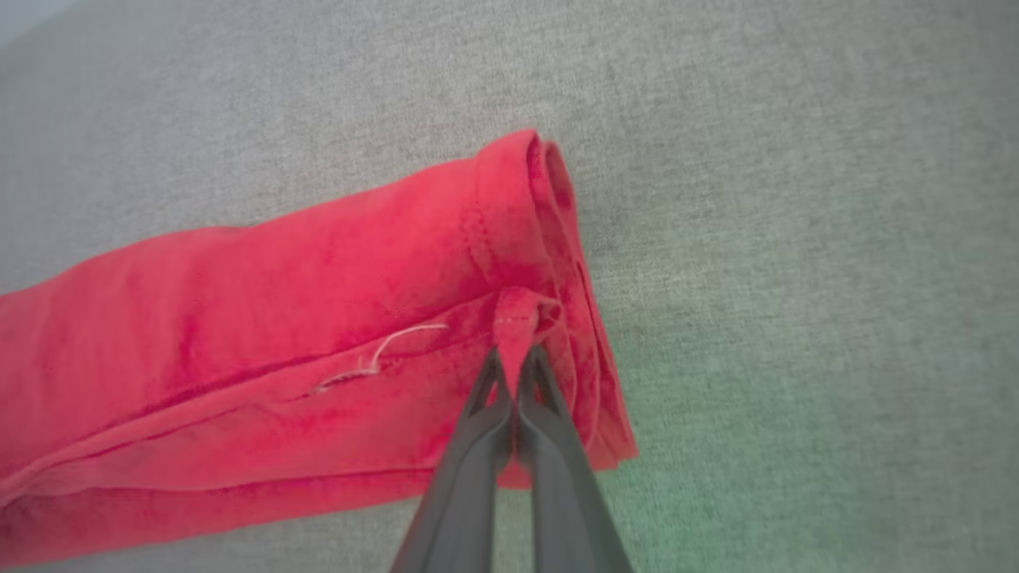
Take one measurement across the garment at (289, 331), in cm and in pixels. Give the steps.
Real span ≈ 9.5 cm
Endpoints: (271, 220), (319, 513)
Span in pixels = √((319 - 271)² + (513 - 220)²) = 297 px
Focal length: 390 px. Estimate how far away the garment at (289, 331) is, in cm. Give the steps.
Depth = focal length × real span / span in pixels = 390 × 9.5 / 297 = 12.5 cm
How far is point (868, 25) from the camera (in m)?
0.11
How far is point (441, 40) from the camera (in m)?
0.15
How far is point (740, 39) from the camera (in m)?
0.12
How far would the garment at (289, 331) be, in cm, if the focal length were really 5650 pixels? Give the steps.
Depth = focal length × real span / span in pixels = 5650 × 9.5 / 297 = 180.7 cm
